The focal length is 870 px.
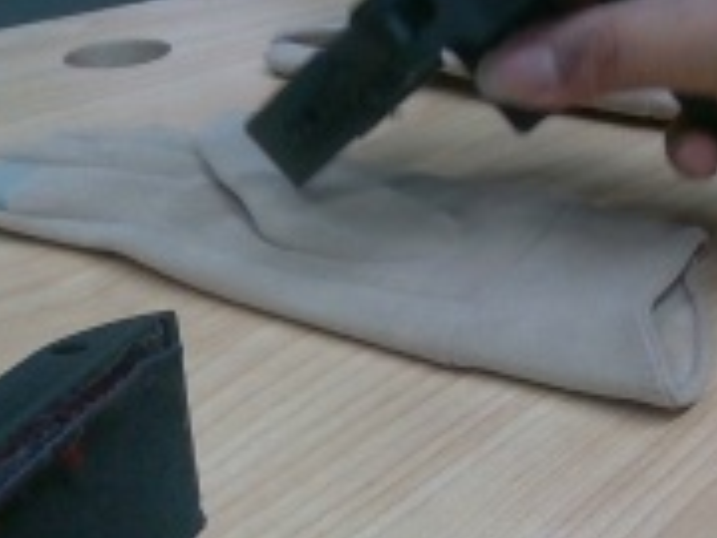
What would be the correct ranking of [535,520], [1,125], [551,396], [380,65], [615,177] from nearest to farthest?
[535,520] → [551,396] → [380,65] → [615,177] → [1,125]

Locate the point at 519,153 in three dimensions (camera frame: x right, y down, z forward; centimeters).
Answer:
(6.2, -4.4, 32.8)

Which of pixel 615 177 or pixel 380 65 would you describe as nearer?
pixel 380 65

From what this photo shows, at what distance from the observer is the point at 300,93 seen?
9.70 inches

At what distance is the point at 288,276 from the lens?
0.260 metres

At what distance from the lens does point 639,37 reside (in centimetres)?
20.1

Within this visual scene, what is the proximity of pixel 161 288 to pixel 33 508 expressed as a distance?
0.642ft

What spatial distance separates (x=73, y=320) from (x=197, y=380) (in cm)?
4.9

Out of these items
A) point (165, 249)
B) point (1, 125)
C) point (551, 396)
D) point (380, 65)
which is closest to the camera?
point (551, 396)

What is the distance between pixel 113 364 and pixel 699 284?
193 millimetres

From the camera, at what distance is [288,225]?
27.7 centimetres

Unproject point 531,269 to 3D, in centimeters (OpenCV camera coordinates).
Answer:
(5.0, 0.0, 24.6)

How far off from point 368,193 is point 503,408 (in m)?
0.108

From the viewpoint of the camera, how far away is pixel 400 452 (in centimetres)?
19.3

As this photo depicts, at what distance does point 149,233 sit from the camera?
11.23 inches

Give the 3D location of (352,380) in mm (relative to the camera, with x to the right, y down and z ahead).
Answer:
(-1, 28, 217)

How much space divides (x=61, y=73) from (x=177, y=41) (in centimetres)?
6.6

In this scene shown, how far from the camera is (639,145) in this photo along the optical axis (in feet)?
1.076

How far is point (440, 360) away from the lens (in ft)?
0.726

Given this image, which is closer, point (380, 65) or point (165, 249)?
point (380, 65)

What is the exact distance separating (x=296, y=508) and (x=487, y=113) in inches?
8.95

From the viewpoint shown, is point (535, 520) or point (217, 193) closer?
point (535, 520)

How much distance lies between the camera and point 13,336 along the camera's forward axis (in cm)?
24.9
